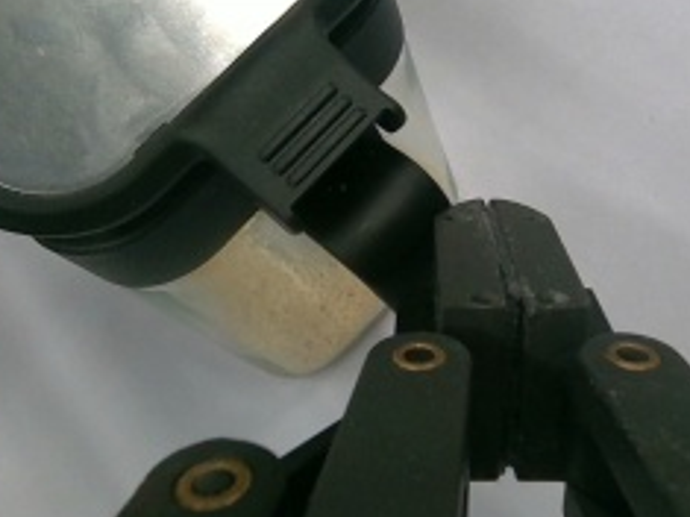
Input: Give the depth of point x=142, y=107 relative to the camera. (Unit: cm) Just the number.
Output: 9.3
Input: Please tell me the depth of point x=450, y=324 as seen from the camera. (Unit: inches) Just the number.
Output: 2.9
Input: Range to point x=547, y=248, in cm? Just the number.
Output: 8.5
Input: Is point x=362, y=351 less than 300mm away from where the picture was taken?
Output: Yes
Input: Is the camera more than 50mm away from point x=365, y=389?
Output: Yes
